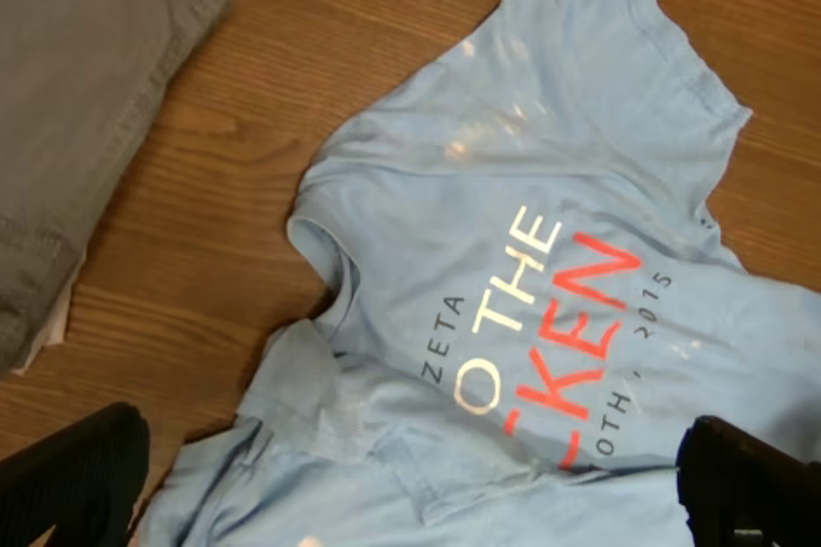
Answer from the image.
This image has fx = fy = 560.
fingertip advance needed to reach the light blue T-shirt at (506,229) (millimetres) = 274
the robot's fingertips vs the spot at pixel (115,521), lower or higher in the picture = higher
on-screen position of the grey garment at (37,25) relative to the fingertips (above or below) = above
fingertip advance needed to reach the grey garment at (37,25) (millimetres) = 210
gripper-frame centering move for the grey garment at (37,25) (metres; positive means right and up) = -0.181, +0.046
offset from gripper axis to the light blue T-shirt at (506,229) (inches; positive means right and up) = +2.3, -3.6
